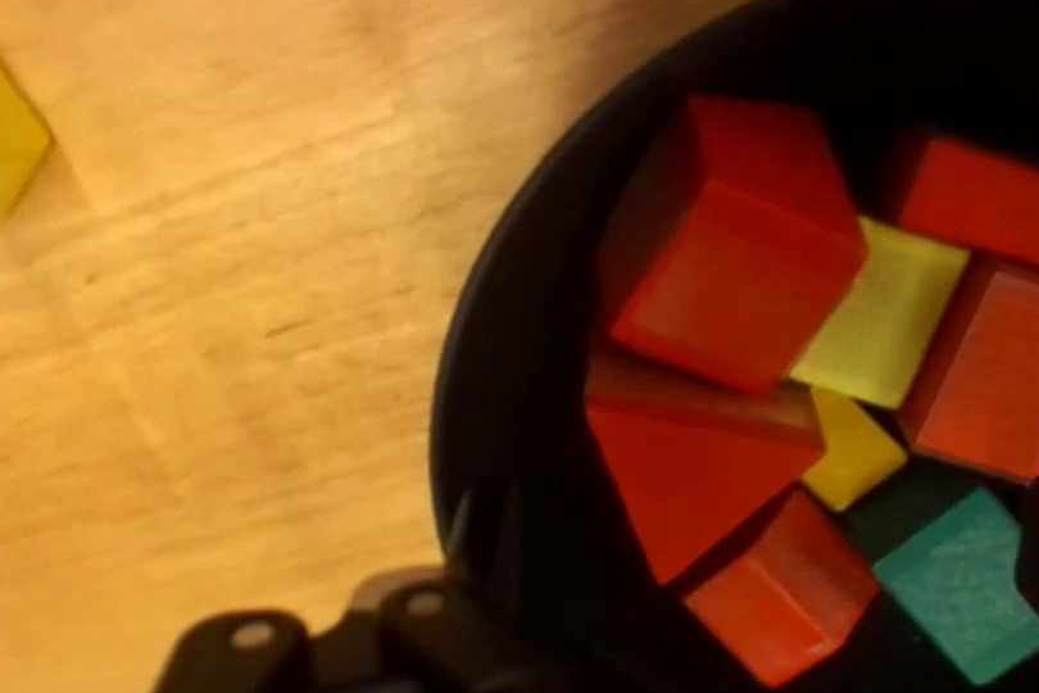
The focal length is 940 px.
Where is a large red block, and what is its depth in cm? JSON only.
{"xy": [734, 249], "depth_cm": 15.3}
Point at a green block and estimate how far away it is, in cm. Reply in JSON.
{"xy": [944, 574], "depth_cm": 19.5}
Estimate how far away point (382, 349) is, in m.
0.23
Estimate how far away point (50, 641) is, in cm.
27.6
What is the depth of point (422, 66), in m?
0.20
